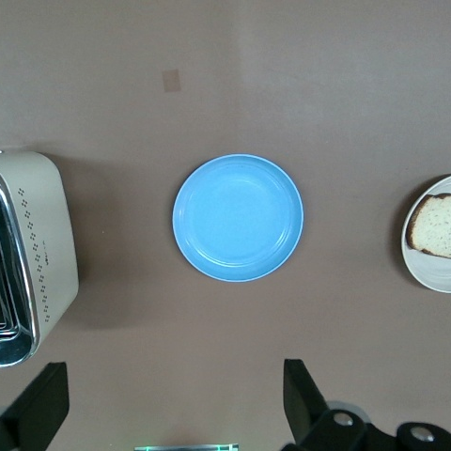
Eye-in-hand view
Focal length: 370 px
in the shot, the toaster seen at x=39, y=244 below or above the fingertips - Above.
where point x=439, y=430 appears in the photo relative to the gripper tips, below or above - Below.
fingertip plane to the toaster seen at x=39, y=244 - 27.9 cm.
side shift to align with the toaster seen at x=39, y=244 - Left: 18.7 cm.
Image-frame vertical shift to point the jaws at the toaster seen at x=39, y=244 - Up.
